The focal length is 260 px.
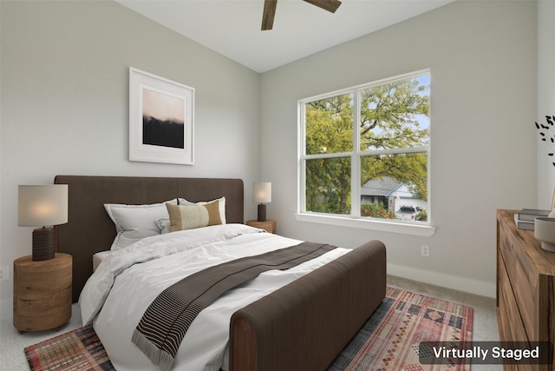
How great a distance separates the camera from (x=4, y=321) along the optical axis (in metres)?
2.10

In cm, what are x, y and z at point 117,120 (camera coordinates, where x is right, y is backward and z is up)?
(-168, -278, 68)

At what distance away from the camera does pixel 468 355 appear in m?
1.72

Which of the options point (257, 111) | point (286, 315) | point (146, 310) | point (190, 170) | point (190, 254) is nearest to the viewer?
point (286, 315)

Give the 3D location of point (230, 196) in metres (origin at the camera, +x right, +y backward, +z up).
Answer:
(-0.67, -3.73, -0.16)

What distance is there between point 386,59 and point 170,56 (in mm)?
2618

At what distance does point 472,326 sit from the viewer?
203 cm

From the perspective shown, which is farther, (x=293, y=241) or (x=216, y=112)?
(x=216, y=112)

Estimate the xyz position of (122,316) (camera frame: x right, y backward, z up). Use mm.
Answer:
(-919, -1568, -777)

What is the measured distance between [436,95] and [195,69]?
9.62 ft

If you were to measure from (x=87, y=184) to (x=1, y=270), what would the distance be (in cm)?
91

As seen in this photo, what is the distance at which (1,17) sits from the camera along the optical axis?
209 cm

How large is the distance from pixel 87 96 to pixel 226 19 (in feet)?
5.59

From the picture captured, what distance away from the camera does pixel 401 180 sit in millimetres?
3162

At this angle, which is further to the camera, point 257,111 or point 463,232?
point 257,111

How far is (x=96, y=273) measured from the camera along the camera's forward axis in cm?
204

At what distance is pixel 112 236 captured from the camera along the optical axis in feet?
8.57

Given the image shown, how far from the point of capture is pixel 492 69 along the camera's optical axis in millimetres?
2533

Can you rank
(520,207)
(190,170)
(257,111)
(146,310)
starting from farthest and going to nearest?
(257,111)
(190,170)
(520,207)
(146,310)

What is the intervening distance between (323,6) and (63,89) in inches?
98.9

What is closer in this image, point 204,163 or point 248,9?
point 248,9

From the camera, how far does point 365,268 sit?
6.40ft

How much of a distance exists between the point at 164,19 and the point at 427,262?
13.3ft
